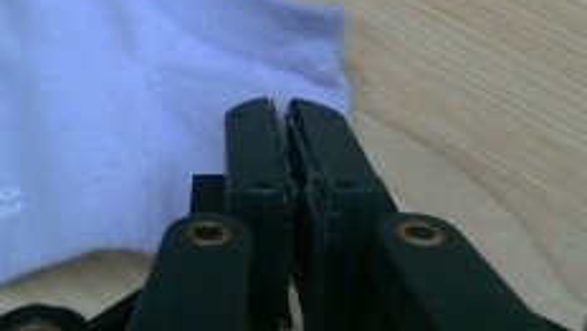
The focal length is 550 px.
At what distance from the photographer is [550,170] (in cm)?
12.7

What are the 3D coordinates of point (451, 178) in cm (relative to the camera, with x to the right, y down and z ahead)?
(3.4, 0.2, 12.6)

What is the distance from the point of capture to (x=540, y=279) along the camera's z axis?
118 millimetres

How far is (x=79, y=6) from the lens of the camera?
11.8 cm

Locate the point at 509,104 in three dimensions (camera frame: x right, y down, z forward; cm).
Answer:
(5.0, -1.4, 13.3)

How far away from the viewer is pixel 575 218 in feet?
0.40

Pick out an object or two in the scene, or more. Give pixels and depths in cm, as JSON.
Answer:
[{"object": "sock", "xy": [11, 97], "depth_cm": 10.9}]

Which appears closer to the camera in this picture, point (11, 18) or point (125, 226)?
point (125, 226)

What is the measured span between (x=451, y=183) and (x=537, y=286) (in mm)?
26

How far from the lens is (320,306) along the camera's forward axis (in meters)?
0.08

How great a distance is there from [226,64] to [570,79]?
0.267 ft

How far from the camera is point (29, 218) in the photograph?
95 mm

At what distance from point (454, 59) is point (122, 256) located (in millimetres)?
91

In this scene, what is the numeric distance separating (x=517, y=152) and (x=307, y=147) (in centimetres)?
6.1

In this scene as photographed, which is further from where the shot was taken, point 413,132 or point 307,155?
point 413,132

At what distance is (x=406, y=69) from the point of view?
136mm

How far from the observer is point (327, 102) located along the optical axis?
0.12 meters
